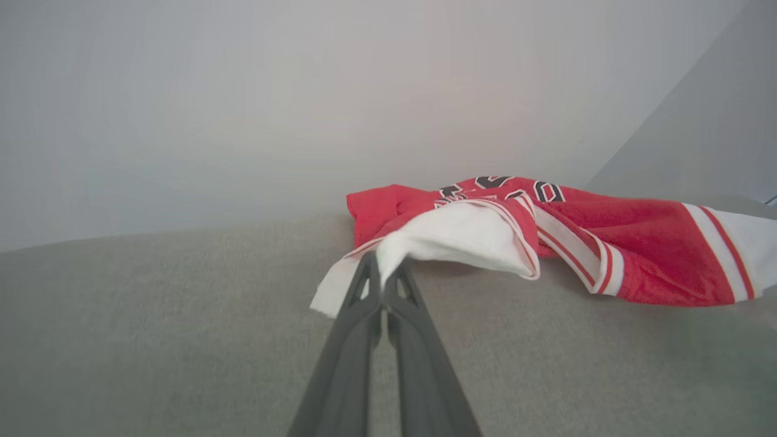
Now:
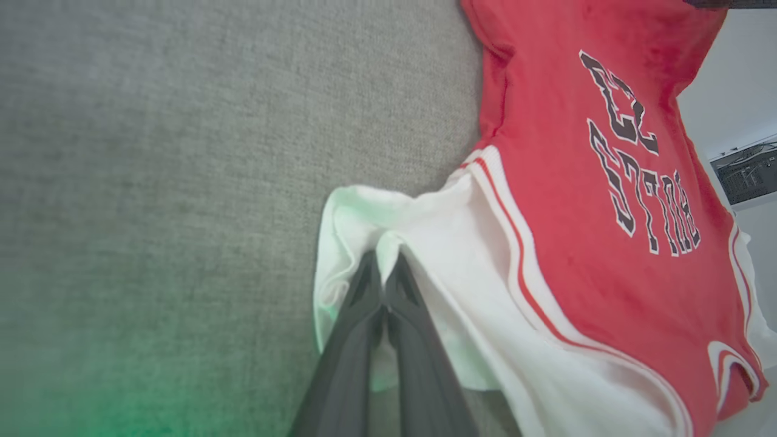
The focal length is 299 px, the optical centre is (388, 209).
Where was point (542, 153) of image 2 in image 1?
out of view
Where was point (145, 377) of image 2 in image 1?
out of view
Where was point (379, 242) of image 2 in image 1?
moved
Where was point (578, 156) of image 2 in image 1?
out of view
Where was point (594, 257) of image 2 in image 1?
out of view
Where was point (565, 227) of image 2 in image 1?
out of view
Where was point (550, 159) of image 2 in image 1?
out of view
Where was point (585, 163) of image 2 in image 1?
out of view
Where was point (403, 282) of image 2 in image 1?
on the gripper
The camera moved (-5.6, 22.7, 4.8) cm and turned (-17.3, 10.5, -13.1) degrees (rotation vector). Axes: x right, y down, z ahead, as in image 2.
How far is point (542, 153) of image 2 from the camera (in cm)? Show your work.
In image 1: out of view, so can't triangulate
Depth by eye ≈ 14.0 cm
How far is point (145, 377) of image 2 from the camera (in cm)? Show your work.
In image 1: out of view, so can't triangulate
Depth by eye ≈ 6.4 cm
